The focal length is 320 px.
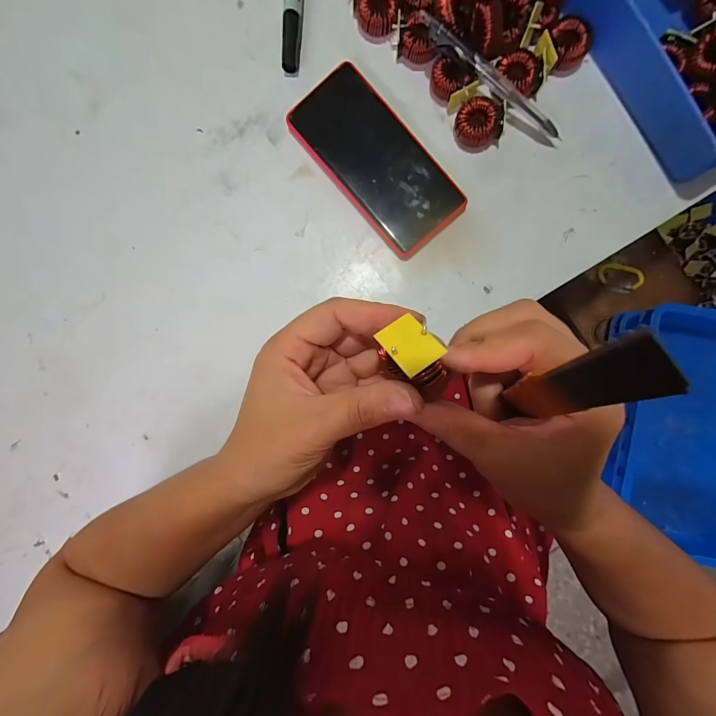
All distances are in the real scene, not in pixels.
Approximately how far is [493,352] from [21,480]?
441 mm

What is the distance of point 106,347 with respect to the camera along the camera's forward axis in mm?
310

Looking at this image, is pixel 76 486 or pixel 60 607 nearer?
pixel 60 607

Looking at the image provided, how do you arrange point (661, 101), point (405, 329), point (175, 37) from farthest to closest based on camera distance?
1. point (175, 37)
2. point (661, 101)
3. point (405, 329)

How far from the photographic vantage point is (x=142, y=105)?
300mm

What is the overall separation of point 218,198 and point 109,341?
17.1 centimetres

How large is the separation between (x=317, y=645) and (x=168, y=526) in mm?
108

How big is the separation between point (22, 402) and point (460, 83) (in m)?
0.494

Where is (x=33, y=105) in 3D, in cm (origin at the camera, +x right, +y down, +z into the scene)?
(-30.0, -23.3, 29.8)

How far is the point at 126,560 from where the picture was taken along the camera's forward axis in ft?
0.657

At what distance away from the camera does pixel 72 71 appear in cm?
29.6

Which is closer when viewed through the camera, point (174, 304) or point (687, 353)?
point (174, 304)

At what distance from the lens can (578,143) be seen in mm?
286

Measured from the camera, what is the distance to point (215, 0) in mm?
293

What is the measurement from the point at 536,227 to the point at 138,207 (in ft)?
1.198

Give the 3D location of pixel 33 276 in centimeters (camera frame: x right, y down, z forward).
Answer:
(-30.8, -7.7, 30.7)

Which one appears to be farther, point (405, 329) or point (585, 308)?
point (585, 308)

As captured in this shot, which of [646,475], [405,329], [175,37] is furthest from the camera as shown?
[646,475]

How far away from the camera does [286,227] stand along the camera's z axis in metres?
0.300

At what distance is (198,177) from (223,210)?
37 millimetres

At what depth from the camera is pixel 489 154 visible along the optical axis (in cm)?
29.0

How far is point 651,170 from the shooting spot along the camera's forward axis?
28.4 cm

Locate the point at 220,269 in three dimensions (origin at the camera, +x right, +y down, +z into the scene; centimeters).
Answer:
(-12.8, -8.2, 30.1)
